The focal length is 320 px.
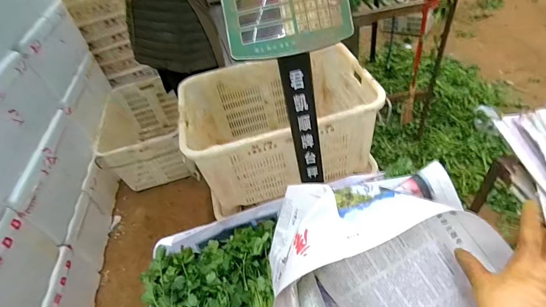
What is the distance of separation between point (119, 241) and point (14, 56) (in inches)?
35.81

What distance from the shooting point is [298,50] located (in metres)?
0.596

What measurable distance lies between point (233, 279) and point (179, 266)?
4.34 inches

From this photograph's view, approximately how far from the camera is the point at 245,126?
4.855 ft

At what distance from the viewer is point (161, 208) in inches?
68.30

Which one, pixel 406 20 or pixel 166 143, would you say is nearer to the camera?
pixel 166 143

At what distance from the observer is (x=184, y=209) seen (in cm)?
175.4

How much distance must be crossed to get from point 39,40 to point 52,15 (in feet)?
0.827

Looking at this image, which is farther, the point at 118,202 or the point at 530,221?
the point at 118,202

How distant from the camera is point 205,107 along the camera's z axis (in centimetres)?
134.3

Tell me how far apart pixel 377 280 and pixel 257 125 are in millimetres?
1067

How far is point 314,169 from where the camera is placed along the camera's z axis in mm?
903

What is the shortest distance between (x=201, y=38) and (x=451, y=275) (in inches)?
48.25

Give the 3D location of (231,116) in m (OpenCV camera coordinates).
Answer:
(-0.188, -0.167, 1.426)

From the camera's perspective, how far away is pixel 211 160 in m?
0.995

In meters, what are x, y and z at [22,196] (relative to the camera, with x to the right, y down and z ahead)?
(-0.834, 0.144, 1.054)

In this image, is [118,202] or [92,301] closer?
[92,301]

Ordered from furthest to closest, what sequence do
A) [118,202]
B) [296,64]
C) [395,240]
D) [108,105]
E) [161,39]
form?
[108,105]
[118,202]
[161,39]
[296,64]
[395,240]

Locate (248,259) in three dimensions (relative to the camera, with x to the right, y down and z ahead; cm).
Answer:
(-4.4, 19.0, 56.7)

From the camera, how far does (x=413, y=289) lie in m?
0.490

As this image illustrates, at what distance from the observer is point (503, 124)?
0.644 metres

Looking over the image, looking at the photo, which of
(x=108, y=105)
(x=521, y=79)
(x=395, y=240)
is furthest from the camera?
(x=521, y=79)

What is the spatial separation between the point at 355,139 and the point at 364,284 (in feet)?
2.202
